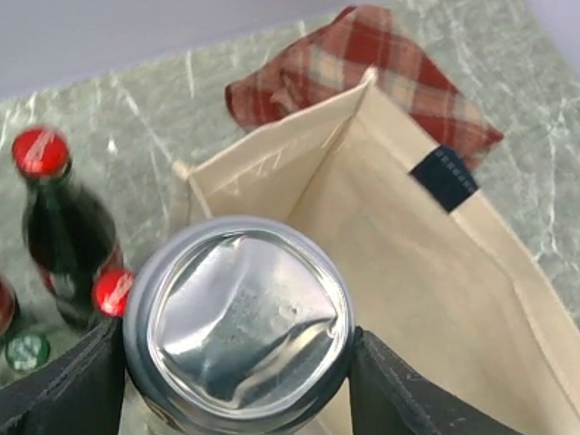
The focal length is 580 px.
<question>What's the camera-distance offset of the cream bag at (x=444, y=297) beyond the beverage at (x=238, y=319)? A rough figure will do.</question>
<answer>roughly 301 mm</answer>
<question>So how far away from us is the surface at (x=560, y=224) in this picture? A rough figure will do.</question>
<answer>roughly 694 mm</answer>
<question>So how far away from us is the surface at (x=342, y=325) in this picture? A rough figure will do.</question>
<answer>roughly 136 mm</answer>
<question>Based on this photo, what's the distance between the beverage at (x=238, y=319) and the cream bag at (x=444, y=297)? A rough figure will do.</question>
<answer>roughly 329 mm</answer>
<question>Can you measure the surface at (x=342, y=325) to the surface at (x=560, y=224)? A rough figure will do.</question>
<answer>roughly 637 mm</answer>
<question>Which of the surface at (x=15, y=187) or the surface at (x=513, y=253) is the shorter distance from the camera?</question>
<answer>the surface at (x=513, y=253)</answer>
